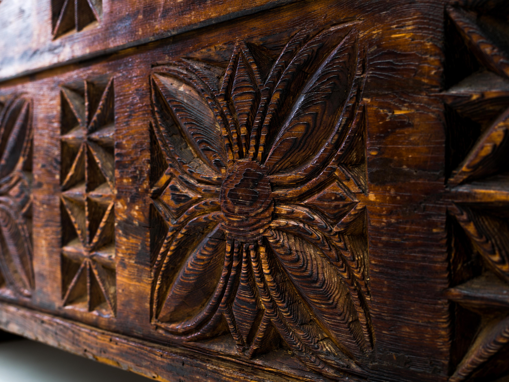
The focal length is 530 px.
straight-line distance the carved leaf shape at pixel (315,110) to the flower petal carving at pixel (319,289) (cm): 14.2
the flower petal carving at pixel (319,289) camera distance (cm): 42.0
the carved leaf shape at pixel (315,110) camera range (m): 0.422
